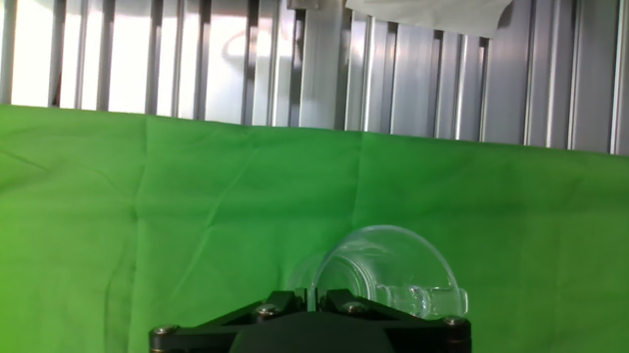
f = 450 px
<question>How far back from the lens is the spot at (311, 64)? Tell me briefly.</question>
<answer>Approximately 15.0 inches.</answer>
<question>Could you estimate how far the spot at (116, 212) is from the camera? Tell me briefly.</question>
<answer>Depth: 14.7 inches.</answer>
<question>How far into the scene is the spot at (10, 283), counting from the camera? Tell me briefly.</question>
<answer>Approximately 14.7 inches.</answer>
<question>distance from camera to the spot at (572, 203)? Tell me briefly.</question>
<answer>Estimated at 15.0 inches.</answer>
